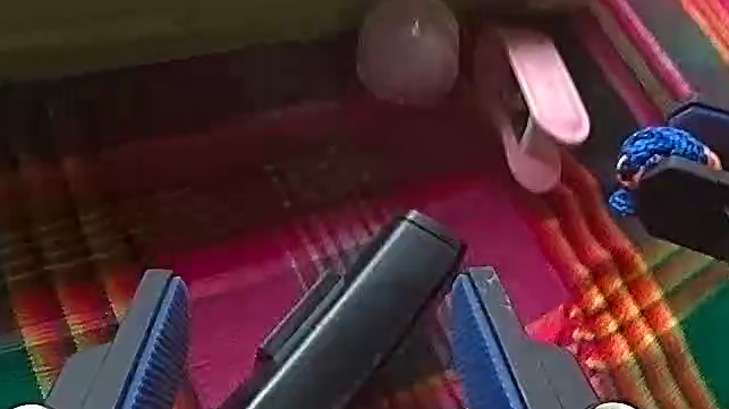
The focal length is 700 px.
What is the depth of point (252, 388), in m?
0.12
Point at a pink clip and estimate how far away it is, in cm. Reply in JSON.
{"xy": [530, 98], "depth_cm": 17.6}
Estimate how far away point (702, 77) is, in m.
0.24
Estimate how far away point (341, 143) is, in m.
0.18
